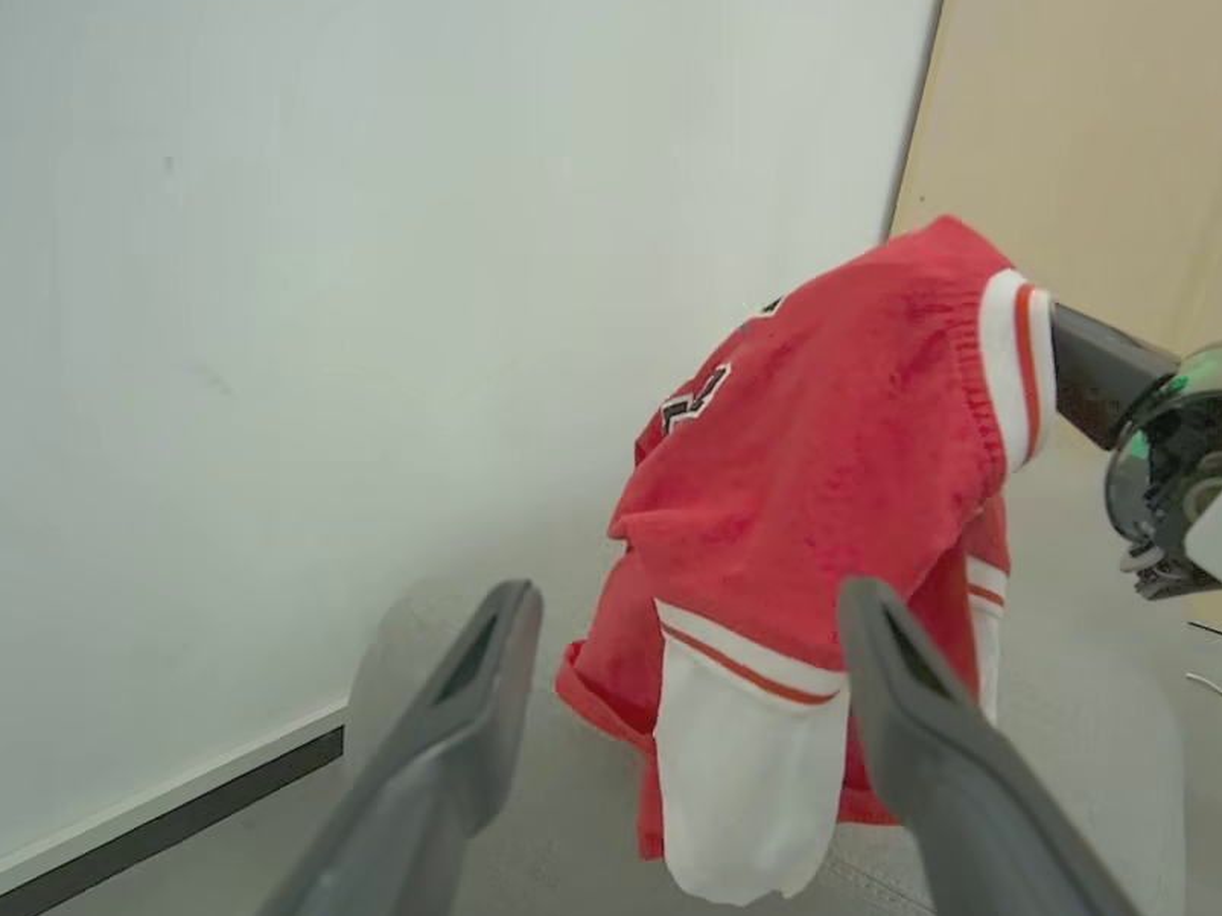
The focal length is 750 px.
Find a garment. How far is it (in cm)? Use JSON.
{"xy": [834, 446], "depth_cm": 20.3}
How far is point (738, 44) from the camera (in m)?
0.99
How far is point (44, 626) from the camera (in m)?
0.55
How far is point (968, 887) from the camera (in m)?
0.07
